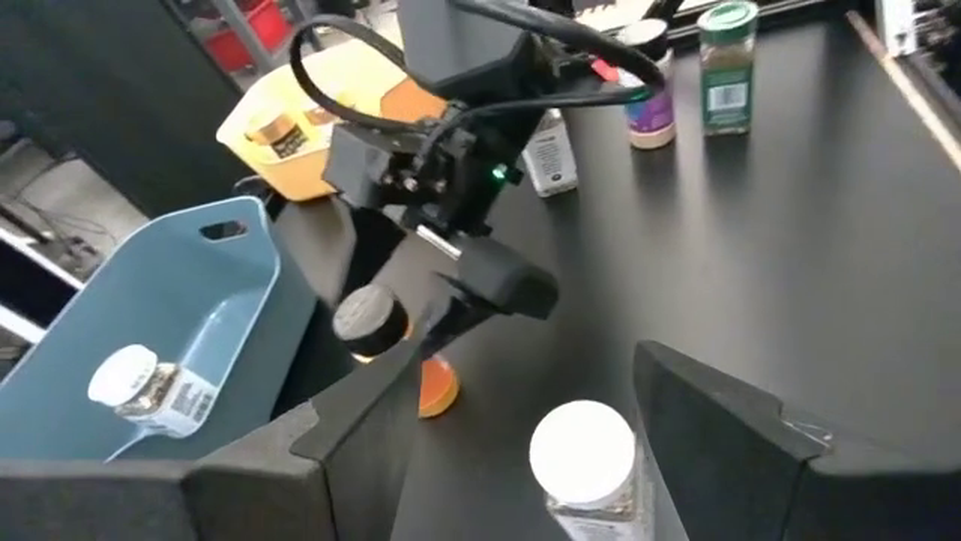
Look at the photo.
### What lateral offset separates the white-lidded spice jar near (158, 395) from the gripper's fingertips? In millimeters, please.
left 263

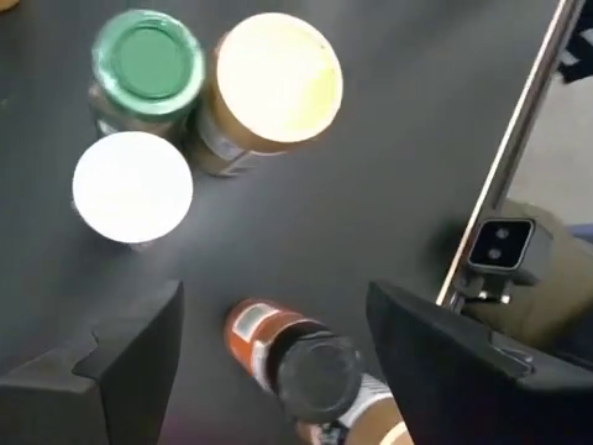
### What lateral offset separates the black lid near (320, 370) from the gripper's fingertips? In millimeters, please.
right 27

